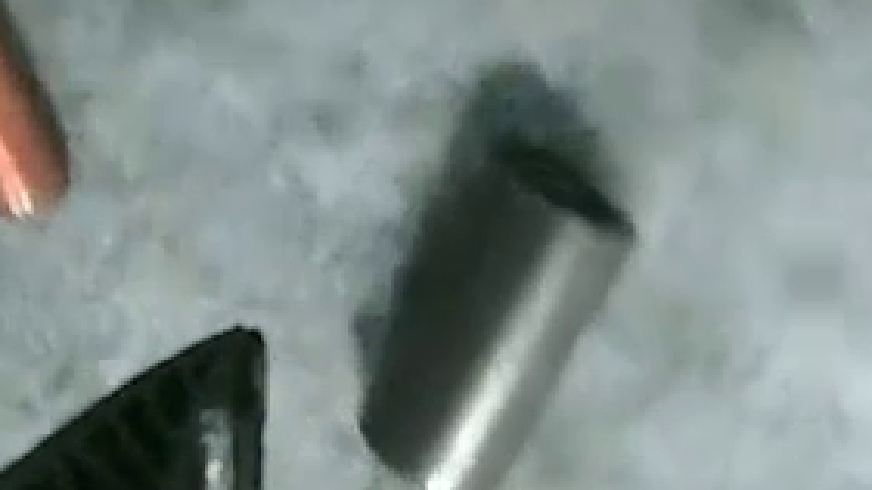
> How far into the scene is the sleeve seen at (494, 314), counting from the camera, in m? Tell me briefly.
From where the picture was taken, the sleeve seen at (494, 314) is about 0.143 m away.
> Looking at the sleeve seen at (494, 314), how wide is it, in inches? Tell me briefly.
For the sleeve seen at (494, 314), the width is 0.8 in.
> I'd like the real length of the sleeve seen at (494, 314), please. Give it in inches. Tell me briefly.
The longest visible dimension of the sleeve seen at (494, 314) is 1.5 in.
